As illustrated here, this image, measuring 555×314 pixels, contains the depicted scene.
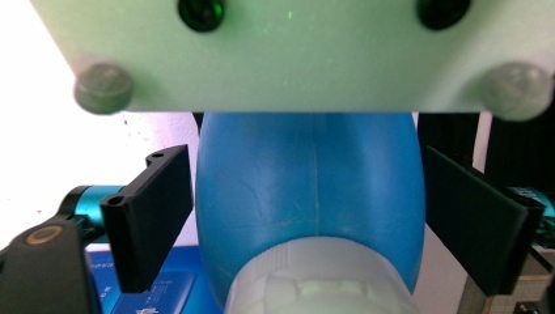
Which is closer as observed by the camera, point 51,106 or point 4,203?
point 51,106

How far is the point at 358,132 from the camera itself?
0.069m

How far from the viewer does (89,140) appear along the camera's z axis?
28.3cm

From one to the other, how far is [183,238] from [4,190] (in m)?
0.191

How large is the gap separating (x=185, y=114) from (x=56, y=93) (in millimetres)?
121

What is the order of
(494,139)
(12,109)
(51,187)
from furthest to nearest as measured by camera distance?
(494,139), (51,187), (12,109)

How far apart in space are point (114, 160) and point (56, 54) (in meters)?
0.108

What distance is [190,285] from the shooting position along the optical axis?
268mm

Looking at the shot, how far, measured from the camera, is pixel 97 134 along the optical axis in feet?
0.923

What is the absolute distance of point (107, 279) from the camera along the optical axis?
0.924 ft

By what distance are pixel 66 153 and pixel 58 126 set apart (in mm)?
28

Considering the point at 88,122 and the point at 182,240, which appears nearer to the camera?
the point at 88,122

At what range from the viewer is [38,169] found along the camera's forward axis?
11.43 inches

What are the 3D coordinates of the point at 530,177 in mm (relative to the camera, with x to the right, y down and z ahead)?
(300, 24, 334)

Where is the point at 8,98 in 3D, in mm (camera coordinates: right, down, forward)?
(-254, -55, 267)

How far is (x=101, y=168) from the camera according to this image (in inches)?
11.53

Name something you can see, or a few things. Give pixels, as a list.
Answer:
- pale cap (321, 280)

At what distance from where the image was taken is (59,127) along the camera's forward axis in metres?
0.278
